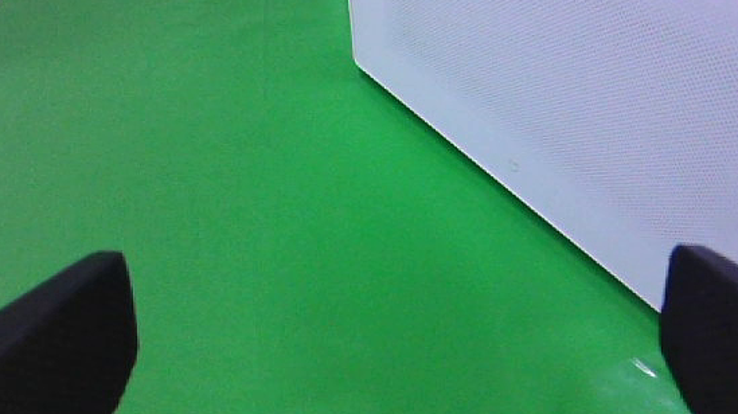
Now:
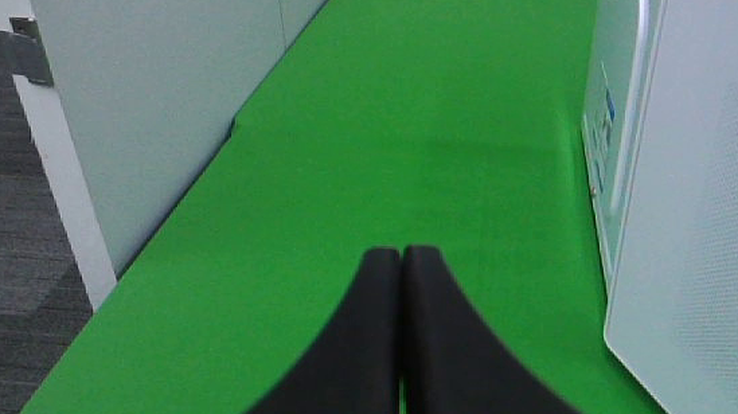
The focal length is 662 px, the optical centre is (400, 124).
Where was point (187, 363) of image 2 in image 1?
[32, 143]
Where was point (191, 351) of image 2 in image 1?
[33, 134]
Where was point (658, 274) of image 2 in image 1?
[371, 1]
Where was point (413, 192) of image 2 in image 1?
out of view
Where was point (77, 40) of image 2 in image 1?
out of view
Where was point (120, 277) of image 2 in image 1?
out of view
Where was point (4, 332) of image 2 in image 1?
out of view
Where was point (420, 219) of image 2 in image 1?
[211, 5]
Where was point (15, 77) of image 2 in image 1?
out of view
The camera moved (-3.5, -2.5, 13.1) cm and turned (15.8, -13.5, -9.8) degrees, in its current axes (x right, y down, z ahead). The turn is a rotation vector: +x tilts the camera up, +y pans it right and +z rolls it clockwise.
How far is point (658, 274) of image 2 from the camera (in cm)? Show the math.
Match in image 1: (371, 1)
Lens distortion: small
Corrected for the turn = (371, 1) rotated by (-15.8, 13.5, 9.8) degrees = (534, 195)
Shift in x = 534 − 658 = -124 px
Pixels from centre = 534 − 400 = 134 px
Depth = (focal length × move right − pixels from centre × move ahead) ÷ shift = (662 × (-3.5) − 134 × 13.1) ÷ (-124) = (-2317 − 1755.4) ÷ (-124) = -4072.4 ÷ (-124) = 32.8 cm
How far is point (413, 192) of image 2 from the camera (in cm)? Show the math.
Match in image 1: out of view, so can't triangulate
Depth ≈ 55.7 cm
